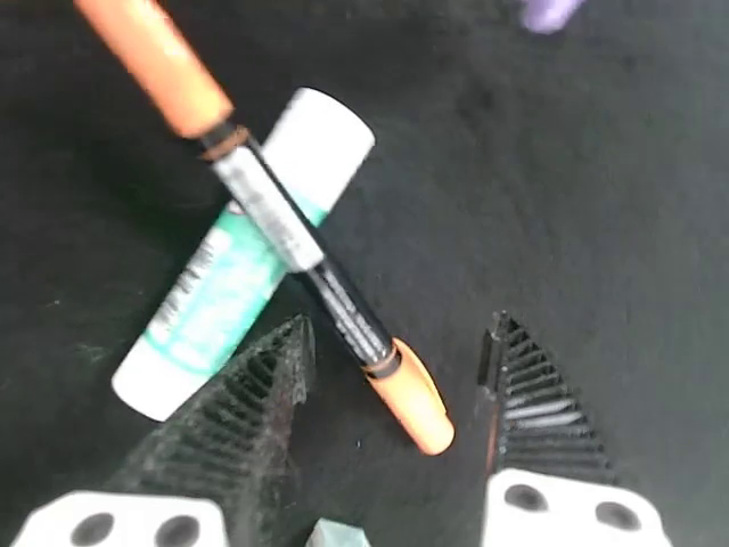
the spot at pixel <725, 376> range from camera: 23.2 cm.
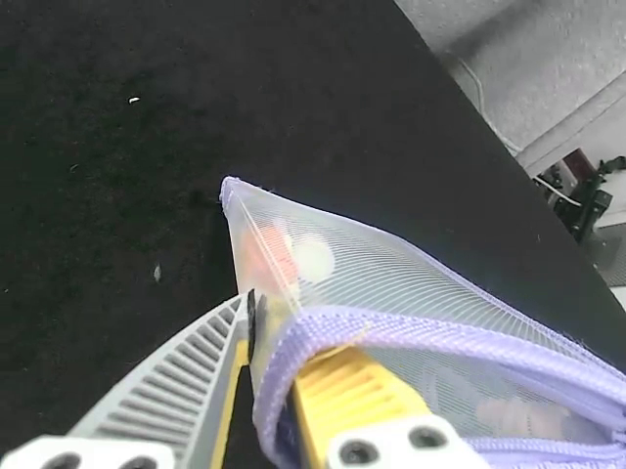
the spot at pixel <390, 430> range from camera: 8.0 cm.
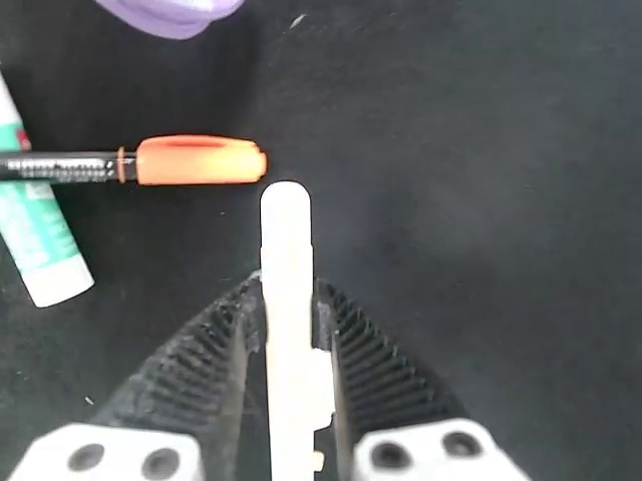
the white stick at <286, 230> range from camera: 12.4 cm.
